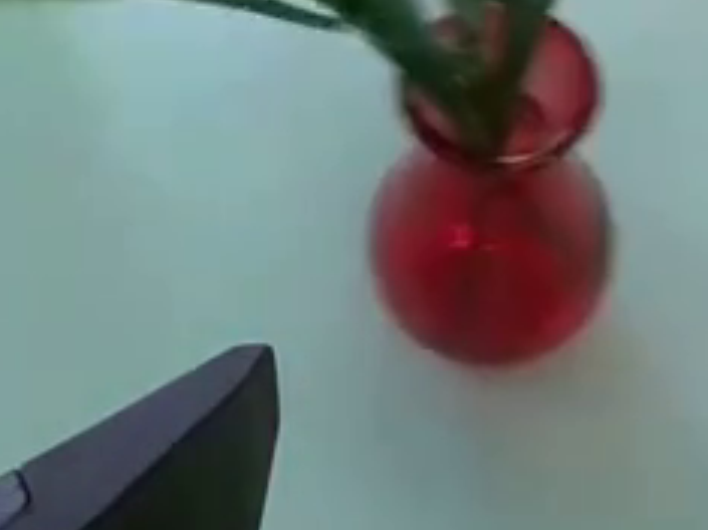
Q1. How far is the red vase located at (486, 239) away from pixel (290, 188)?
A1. 8.9 centimetres

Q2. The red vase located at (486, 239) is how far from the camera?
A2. 23.9 centimetres

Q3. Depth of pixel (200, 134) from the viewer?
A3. 32.2 centimetres

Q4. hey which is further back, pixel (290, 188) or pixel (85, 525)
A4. Pixel (290, 188)

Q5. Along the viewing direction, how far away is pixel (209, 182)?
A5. 31.4 centimetres

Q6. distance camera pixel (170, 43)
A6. 33.8 centimetres

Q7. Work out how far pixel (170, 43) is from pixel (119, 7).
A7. 2.5 centimetres

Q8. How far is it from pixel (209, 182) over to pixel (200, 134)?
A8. 1.8 centimetres

